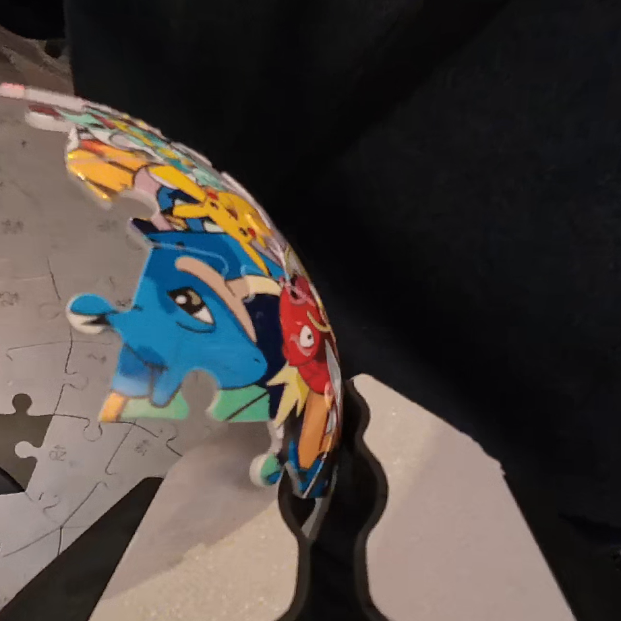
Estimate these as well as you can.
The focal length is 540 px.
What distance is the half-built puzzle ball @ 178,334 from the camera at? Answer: Approx. 7.9 centimeters
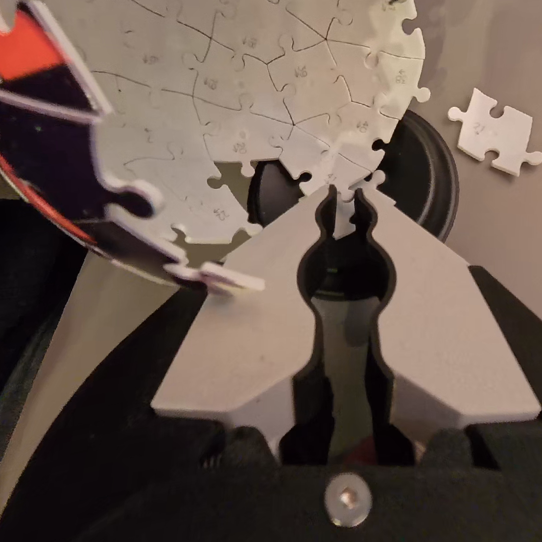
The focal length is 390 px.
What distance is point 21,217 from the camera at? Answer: Approx. 20.9 centimeters
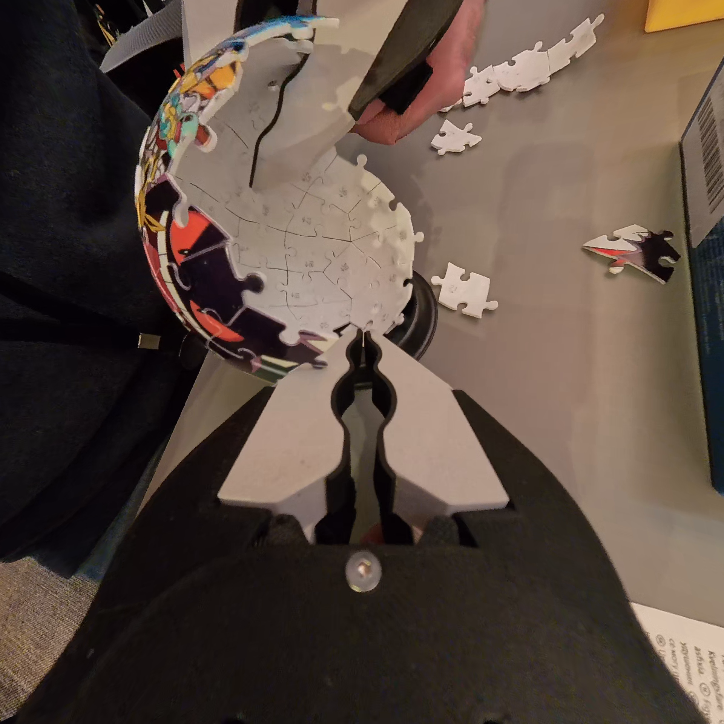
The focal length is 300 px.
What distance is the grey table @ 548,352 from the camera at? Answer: Approx. 15.0 centimeters
